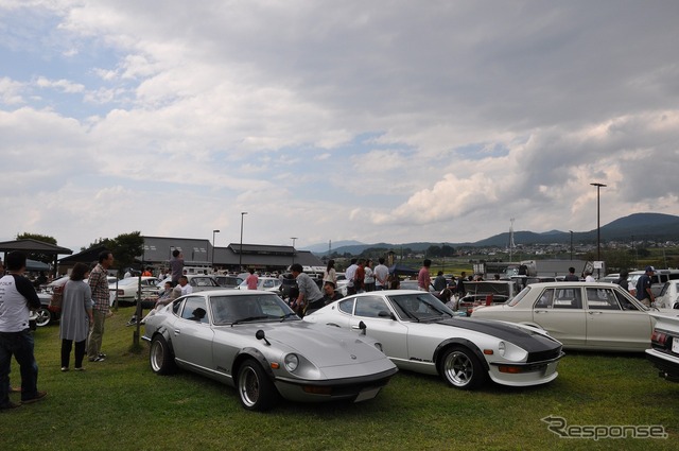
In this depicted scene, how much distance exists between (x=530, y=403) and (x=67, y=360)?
6896mm

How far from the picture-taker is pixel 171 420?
5629 millimetres

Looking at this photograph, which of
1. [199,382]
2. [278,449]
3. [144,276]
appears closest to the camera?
[278,449]

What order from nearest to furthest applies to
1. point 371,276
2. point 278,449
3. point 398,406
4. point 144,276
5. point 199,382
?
point 278,449 < point 398,406 < point 199,382 < point 371,276 < point 144,276

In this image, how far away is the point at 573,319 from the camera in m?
9.08

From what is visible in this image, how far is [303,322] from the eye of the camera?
7.36 m

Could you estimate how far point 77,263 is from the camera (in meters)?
8.20

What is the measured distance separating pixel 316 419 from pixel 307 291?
18.4 ft

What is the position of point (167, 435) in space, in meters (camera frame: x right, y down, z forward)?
(-1.69, 2.06, 5.16)

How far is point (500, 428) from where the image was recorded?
5.34 m

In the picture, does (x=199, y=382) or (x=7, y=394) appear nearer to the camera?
(x=7, y=394)

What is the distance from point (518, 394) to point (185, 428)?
3988 mm

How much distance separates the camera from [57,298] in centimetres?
837

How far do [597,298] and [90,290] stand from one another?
8.49 metres

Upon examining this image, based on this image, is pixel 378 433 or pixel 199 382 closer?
pixel 378 433

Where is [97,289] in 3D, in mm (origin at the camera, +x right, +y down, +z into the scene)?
(-4211, 1106, 9164)

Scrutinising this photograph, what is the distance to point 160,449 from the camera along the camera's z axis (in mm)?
4801

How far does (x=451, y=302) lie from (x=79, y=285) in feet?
31.9

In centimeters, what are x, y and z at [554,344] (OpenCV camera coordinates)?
(285, 158, 700)

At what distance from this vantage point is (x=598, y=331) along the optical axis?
8.88 meters

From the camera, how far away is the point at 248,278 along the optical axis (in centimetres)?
1766

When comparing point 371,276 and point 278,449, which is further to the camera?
point 371,276

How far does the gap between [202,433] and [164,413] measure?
0.91 m
